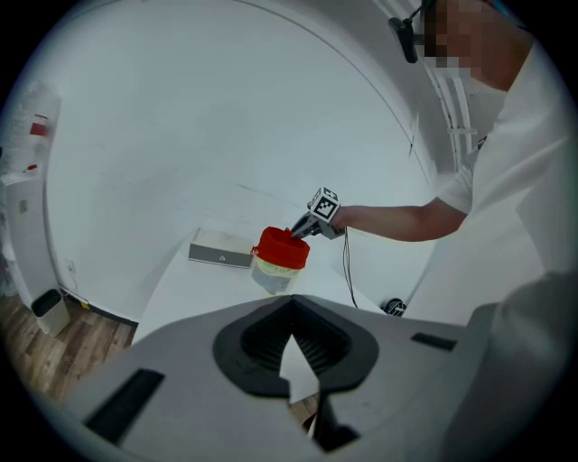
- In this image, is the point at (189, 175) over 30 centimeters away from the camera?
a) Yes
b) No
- a)
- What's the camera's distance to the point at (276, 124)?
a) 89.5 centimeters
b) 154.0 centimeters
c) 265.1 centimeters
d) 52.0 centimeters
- d)
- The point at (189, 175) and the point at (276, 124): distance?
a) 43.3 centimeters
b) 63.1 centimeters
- a)
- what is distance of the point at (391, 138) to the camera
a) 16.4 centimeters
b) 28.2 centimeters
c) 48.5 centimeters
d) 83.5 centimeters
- d)
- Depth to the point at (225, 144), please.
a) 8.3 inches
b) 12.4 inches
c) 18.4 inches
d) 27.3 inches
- c)
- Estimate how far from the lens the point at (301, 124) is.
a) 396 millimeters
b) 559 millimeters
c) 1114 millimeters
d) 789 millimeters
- b)
